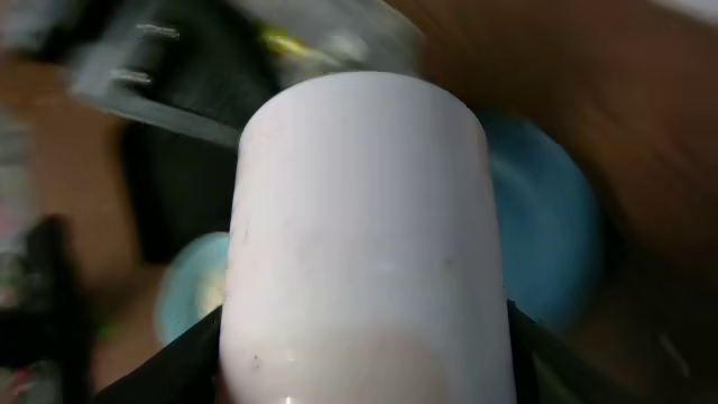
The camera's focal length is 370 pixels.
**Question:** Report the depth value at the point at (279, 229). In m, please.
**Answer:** 0.075 m

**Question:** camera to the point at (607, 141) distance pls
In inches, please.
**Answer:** 12.2 in

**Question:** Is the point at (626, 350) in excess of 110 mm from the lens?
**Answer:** yes

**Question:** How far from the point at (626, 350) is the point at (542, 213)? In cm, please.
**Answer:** 10.9 cm

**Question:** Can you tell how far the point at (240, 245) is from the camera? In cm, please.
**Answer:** 8.3 cm

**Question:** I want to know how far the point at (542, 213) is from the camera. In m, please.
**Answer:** 0.287 m

